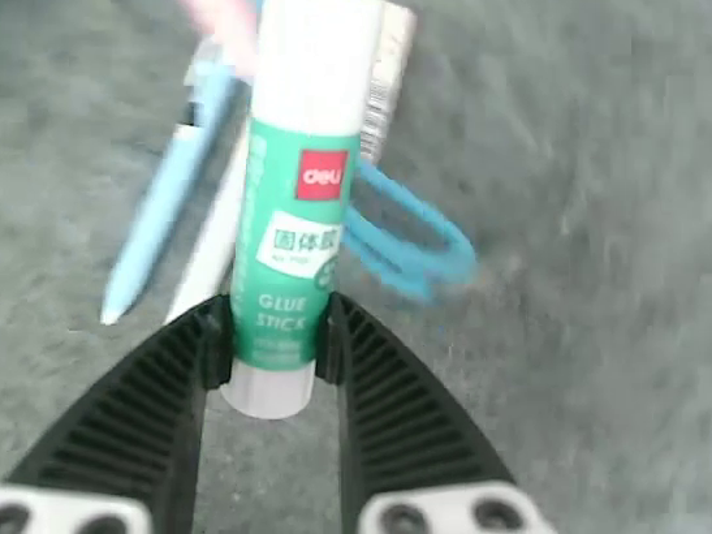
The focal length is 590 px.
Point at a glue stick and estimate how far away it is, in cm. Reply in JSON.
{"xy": [316, 38], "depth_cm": 10.0}
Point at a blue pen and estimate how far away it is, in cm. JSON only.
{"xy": [195, 136], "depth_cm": 20.1}
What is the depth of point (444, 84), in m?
0.218
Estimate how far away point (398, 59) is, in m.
0.198
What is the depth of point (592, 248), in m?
0.228
